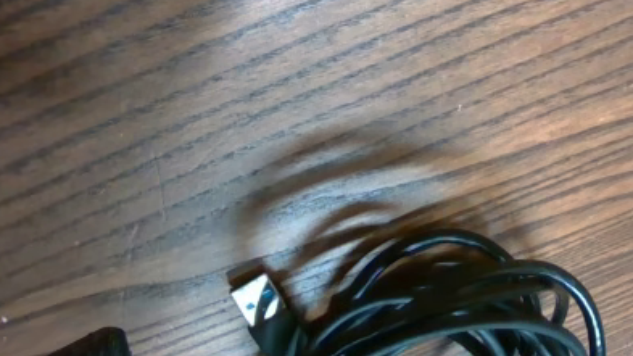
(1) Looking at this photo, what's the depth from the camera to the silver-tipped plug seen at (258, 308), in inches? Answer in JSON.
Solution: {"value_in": 6.2}
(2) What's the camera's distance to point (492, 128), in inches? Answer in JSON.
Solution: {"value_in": 6.1}
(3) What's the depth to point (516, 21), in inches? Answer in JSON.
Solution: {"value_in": 5.5}
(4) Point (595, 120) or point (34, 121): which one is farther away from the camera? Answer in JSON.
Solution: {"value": "point (595, 120)"}
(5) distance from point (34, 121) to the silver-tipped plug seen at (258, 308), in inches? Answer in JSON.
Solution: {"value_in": 2.9}
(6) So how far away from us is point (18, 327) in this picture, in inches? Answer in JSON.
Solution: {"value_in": 6.0}
